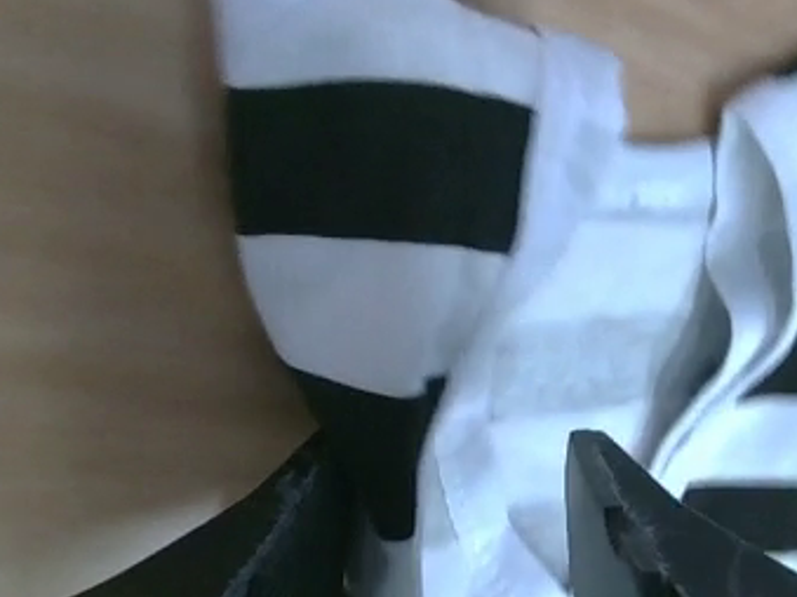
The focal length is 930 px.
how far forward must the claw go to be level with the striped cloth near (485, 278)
It's 1.1cm.
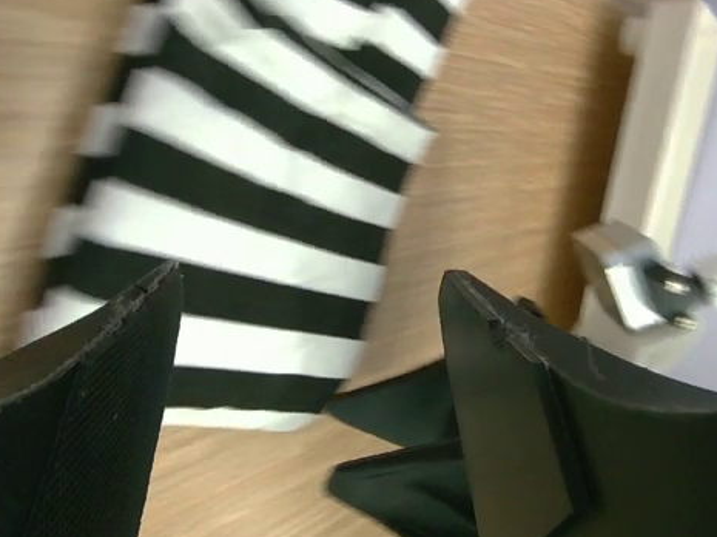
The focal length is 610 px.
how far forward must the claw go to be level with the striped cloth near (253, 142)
It's 9.2cm.
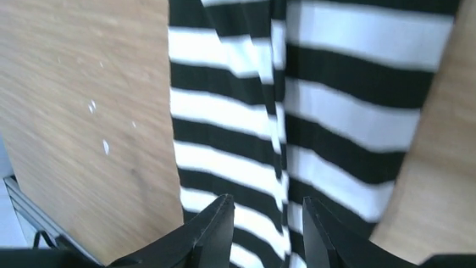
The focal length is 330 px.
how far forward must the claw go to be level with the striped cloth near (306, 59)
It's 5.9cm.
